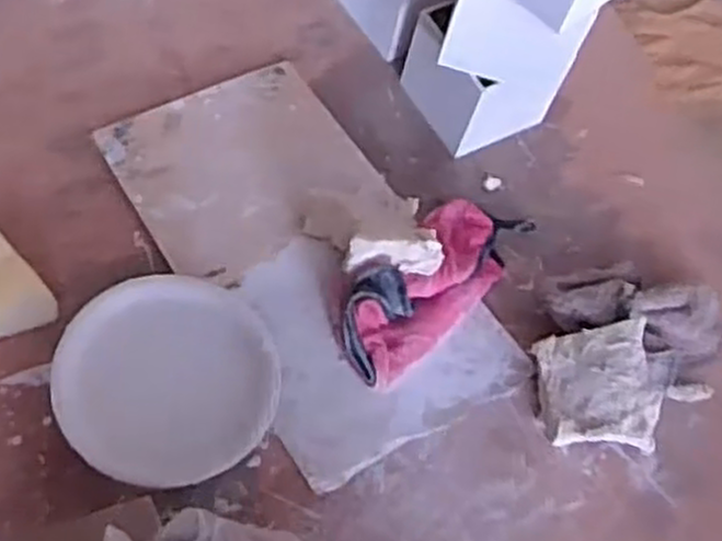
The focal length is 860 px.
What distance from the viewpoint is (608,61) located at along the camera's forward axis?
38.38 inches

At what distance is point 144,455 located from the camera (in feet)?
2.119

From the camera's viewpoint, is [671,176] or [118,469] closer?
[118,469]

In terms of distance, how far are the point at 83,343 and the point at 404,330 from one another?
27.3cm

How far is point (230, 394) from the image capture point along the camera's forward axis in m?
0.673

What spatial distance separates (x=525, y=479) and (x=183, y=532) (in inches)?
13.91

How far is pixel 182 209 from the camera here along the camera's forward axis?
806 mm

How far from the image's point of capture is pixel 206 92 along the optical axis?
872mm

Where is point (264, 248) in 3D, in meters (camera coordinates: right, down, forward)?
(-0.091, -0.021, 0.801)

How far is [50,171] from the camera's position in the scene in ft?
2.591

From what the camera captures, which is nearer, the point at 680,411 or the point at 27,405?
the point at 27,405

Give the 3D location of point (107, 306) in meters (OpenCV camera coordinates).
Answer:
(-0.207, 0.029, 0.691)

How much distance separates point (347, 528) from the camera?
27.37 inches

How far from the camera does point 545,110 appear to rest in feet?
2.976

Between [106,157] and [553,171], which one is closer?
[106,157]

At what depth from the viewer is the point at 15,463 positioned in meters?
0.676

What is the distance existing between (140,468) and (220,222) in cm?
25.5

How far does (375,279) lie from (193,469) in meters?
0.222

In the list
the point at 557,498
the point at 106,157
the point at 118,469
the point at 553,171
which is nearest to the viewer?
the point at 118,469

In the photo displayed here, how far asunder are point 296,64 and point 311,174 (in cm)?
15.5

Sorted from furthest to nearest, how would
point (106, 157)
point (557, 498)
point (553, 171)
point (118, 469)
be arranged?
point (553, 171), point (106, 157), point (557, 498), point (118, 469)

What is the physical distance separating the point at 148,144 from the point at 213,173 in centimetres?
7.1

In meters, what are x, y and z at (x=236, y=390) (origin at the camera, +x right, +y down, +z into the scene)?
(-0.099, 0.094, 0.675)
